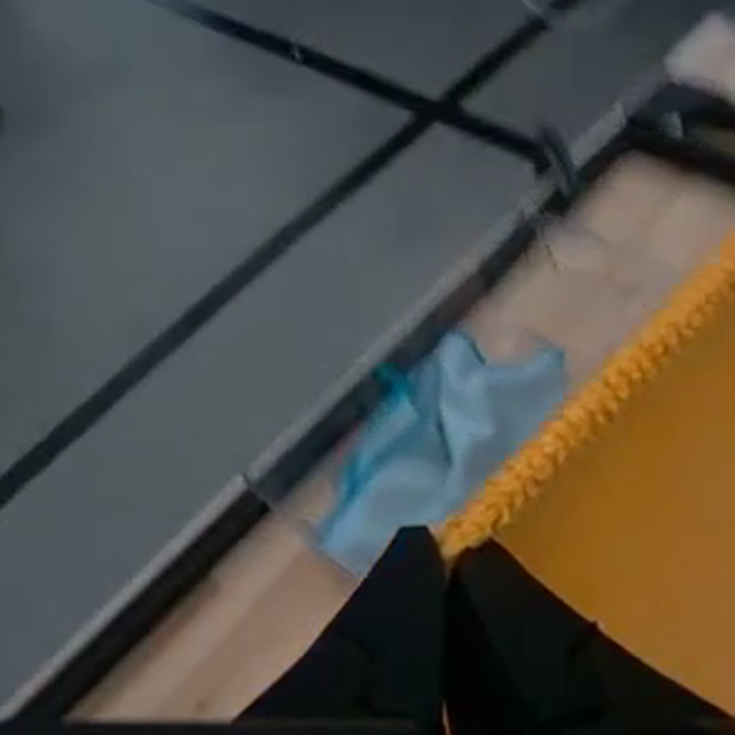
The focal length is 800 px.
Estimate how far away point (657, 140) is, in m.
0.635
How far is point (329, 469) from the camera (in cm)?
56.3
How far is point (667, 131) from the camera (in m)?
0.634
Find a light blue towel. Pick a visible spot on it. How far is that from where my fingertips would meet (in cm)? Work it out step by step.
Where the fingertips would meet: pixel (446, 576), depth ≈ 11.0 cm
Light blue towel: pixel (461, 410), depth ≈ 54.7 cm
Ahead = object depth - fingertip depth = 54.7 - 11.0 = 43.7 cm
Right of the fingertips ≈ 5.1 cm
Down from the fingertips ≈ -3.8 cm
Straight-line distance = √(ahead² + right² + down²) = √(43.7² + 5.1² + (-3.8)²) = 44.2 cm
